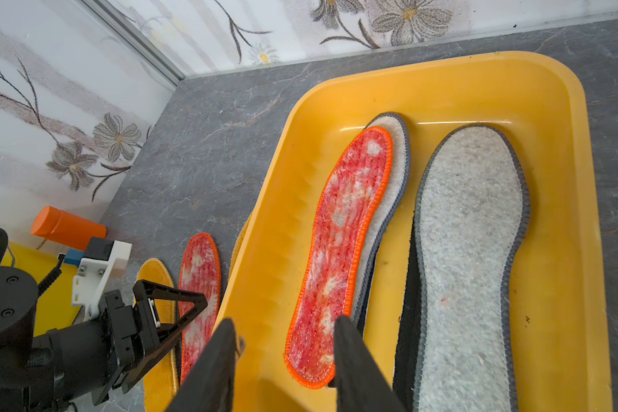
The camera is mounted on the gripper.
Is the robot's tool lined up with the red-orange insole seen at (355, 185), allowing 5 centimetres of error? Return JSON.
Answer: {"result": false}
Is the grey-white felt insole seen at (471, 209) at a distance of less than 40 centimetres from the tips of the gripper fingers? Return JSON.
Answer: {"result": true}
By how much should the gripper move forward to bring its tips level with the red-orange insole seen at (355, 185) (centimetres)? Return JSON.
Answer: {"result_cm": 20.6}
